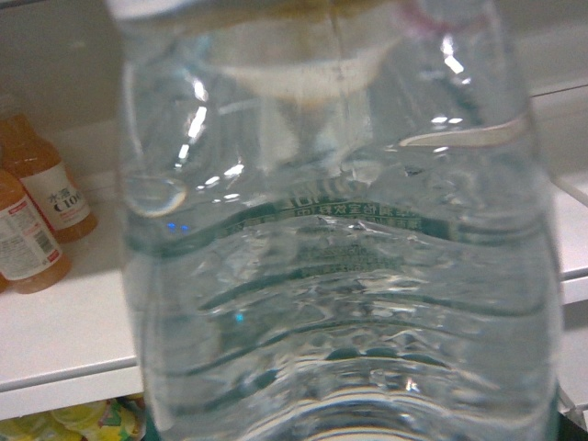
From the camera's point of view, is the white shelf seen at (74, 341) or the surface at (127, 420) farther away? The surface at (127, 420) lies farther out.
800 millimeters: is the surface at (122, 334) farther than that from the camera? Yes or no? No
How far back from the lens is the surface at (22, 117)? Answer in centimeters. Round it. About 44 centimeters.
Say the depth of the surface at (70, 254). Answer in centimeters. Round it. 48 centimeters.
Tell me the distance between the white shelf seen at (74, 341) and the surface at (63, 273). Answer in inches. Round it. I get 5 inches.
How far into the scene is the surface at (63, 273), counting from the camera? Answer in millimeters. 444 millimeters from the camera.
